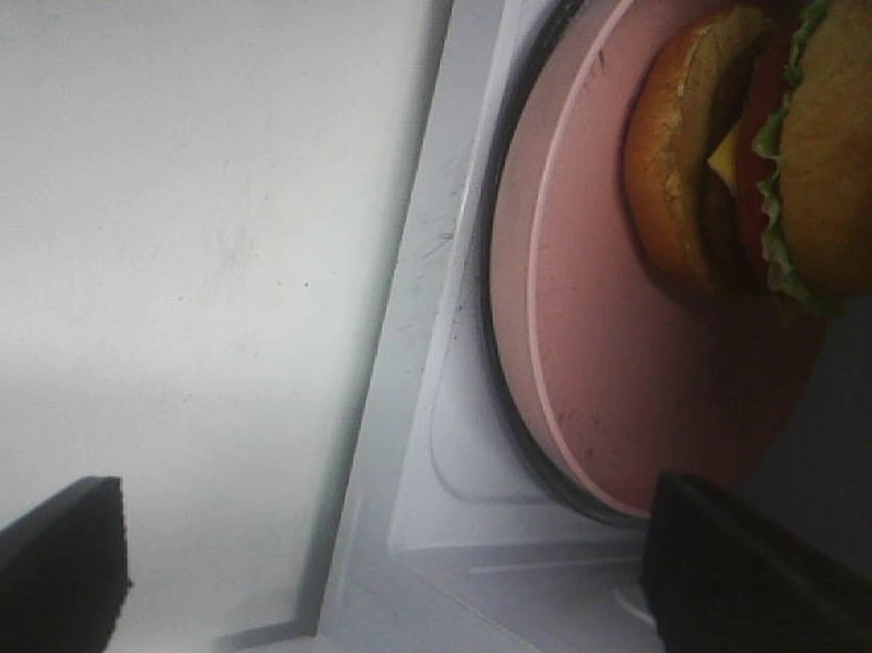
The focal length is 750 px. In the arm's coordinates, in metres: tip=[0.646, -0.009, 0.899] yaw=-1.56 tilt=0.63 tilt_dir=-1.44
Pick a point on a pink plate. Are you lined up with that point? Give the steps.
Pink plate: at (637, 379)
Going straight down, the gripper lands at: (95, 321)
Error right in the image ≈ 0.193 m
Error up in the image ≈ -0.040 m
Image right, in the arm's axes = (cos(yaw), sin(yaw)) = (cos(-1.56), sin(-1.56)) = (0.011, -1.000)
Image up, in the arm's axes = (-sin(yaw), cos(yaw)) = (1.000, 0.011)
Move = error right * image right + error up * image up = 0.193 * (0.011, -1.000) + (-0.040) * (1.000, 0.011) = (-0.038, -0.193) m
Target = tip + move = (0.646, -0.009) + (-0.038, -0.193) = (0.608, -0.202) m
Distance to move = sqrt((-0.038)^2 + (-0.193)^2) = 0.197 m
Lined up (within 0.02 m)? 0.197 >= 0.02, so no
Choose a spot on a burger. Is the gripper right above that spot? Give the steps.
Burger: at (748, 144)
Going straight down, the gripper lands at: (95, 321)
Error right in the image ≈ 0.176 m
Error up in the image ≈ 0.054 m
Image right, in the arm's axes = (cos(yaw), sin(yaw)) = (cos(-1.56), sin(-1.56)) = (0.011, -1.000)
Image up, in the arm's axes = (-sin(yaw), cos(yaw)) = (1.000, 0.011)
Move = error right * image right + error up * image up = 0.176 * (0.011, -1.000) + 0.054 * (1.000, 0.011) = (0.056, -0.175) m
Target = tip + move = (0.646, -0.009) + (0.056, -0.175) = (0.702, -0.184) m
Distance to move = sqrt(0.056^2 + (-0.175)^2) = 0.184 m
Lined up (within 0.02 m)? 0.184 >= 0.02, so no
